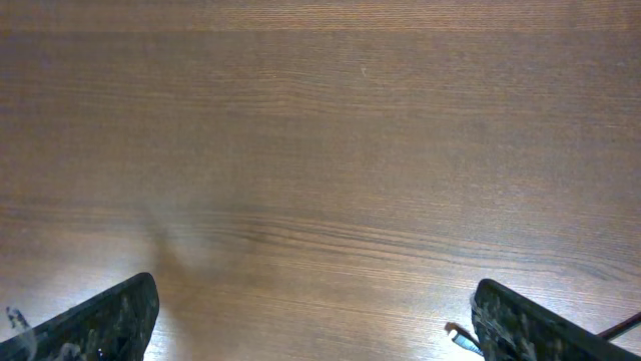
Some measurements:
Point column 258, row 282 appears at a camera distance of 417 millimeters.
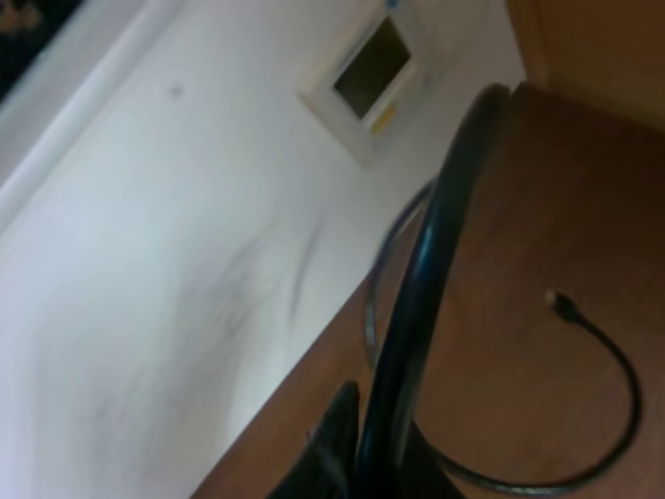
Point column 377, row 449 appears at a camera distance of 66 millimeters.
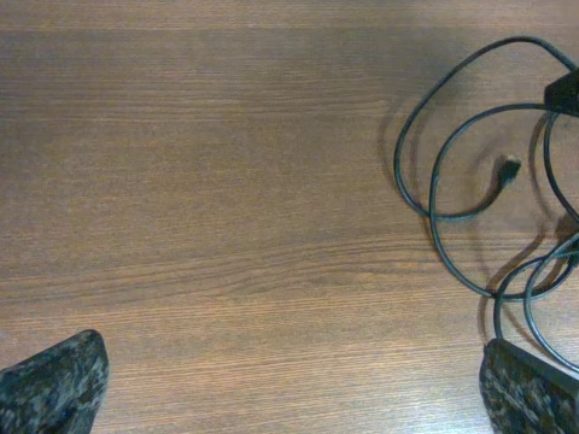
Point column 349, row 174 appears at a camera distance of 388 millimeters.
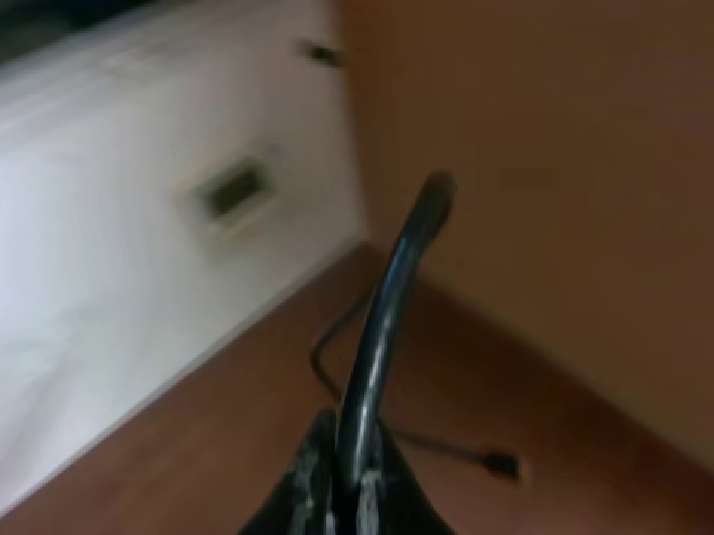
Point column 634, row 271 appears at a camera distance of 449 millimeters.
